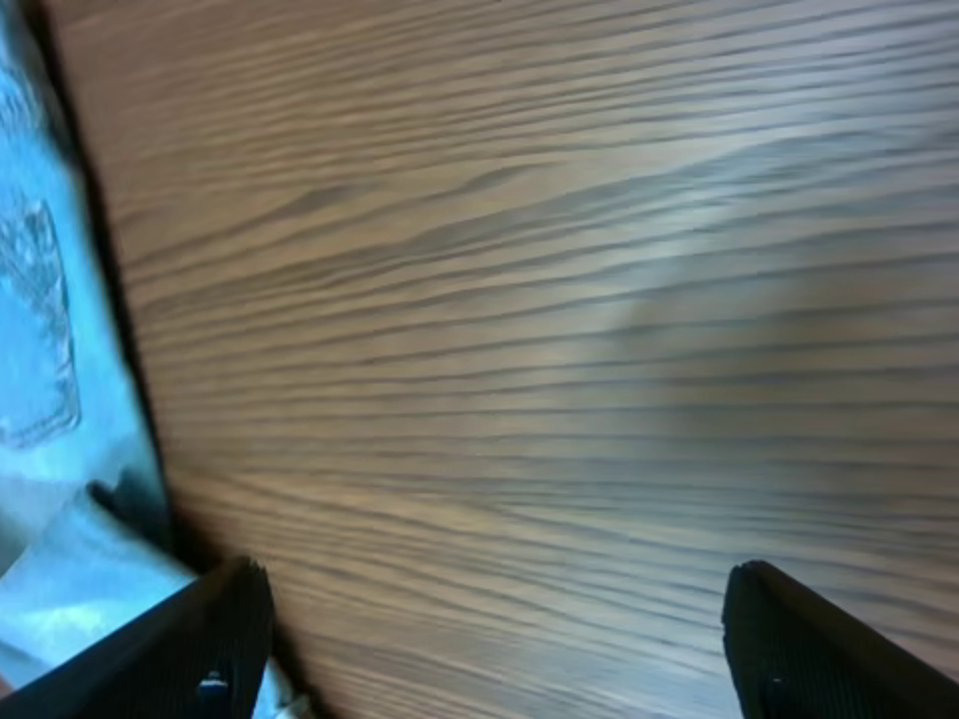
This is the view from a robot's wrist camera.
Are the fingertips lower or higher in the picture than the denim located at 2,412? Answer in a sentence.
In the picture, the fingertips appear lower than the denim located at 2,412.

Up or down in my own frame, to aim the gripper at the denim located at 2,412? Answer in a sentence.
In the tool frame, the vertical direction toward the denim located at 2,412 is down.

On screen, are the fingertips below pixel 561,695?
No.

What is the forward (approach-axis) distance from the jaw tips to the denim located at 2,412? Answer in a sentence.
The remaining forward travel before the fingers are even with the denim located at 2,412 is 22.7 centimetres.

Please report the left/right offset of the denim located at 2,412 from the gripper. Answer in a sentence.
The side-to-side move that centers the gripper on the denim located at 2,412 is 26.5 centimetres left.

